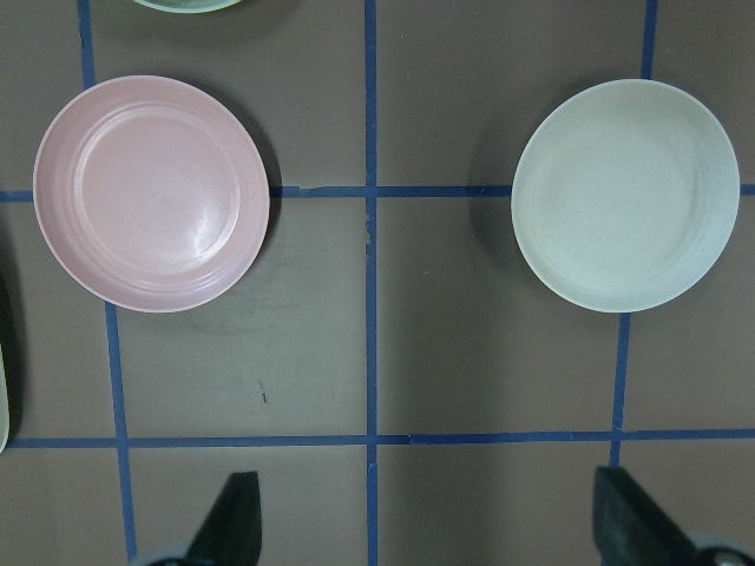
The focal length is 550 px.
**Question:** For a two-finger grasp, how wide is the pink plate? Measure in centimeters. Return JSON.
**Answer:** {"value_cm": 20.0}

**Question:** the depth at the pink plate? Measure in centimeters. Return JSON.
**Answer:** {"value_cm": 48.8}

